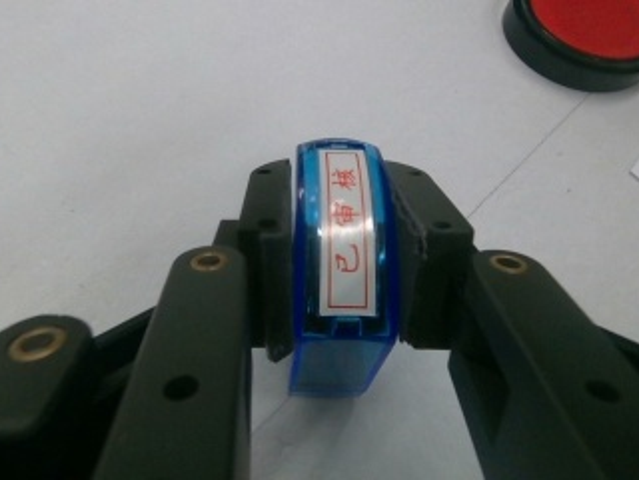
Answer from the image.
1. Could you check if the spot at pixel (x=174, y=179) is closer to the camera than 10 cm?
no
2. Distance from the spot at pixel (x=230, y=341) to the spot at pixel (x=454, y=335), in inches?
Close to 1.9 in.
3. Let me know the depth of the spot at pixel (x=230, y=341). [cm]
About 6.1 cm.
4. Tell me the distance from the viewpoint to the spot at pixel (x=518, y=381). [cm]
6.2 cm or so.
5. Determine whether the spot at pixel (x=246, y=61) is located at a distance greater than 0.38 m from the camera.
no
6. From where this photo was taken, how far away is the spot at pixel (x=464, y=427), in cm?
The depth is 12.7 cm.
